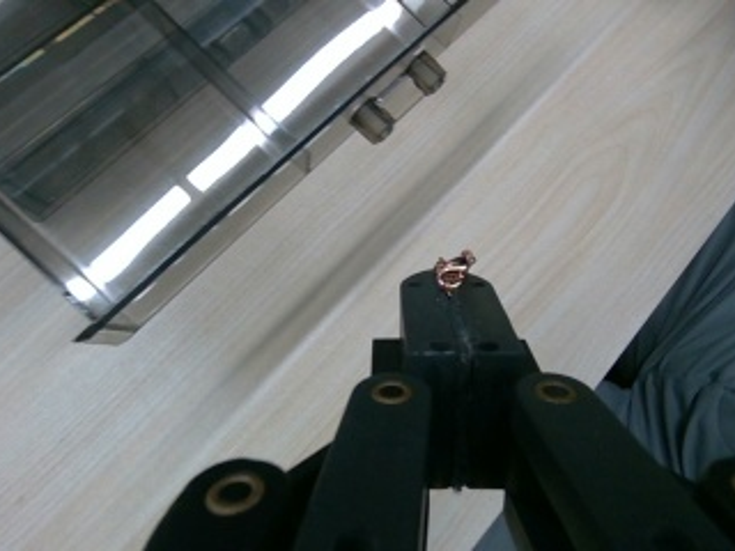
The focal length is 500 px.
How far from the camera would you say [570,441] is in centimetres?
5.9

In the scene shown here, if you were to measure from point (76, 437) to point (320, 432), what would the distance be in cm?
9.6

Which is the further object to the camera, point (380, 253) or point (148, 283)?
point (380, 253)

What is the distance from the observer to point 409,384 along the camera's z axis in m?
0.073

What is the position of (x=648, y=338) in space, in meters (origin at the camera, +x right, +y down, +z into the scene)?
(0.188, 0.042, 0.320)

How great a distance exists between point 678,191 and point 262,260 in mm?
213

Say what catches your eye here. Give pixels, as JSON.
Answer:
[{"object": "small copper ring", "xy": [451, 272]}]

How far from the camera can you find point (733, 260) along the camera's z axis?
302mm

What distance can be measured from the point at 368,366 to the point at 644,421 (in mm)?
189

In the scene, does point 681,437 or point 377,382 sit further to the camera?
point 681,437

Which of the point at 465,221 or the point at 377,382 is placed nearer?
the point at 377,382

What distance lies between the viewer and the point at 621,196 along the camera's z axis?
0.806 ft

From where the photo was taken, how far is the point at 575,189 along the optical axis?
24.5cm

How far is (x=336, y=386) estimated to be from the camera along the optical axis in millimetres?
217

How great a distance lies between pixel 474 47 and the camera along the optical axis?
0.258 meters

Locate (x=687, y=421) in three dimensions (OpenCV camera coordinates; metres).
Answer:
(0.185, 0.085, 0.274)

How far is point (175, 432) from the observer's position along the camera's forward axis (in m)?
0.209

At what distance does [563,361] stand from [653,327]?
13.9cm
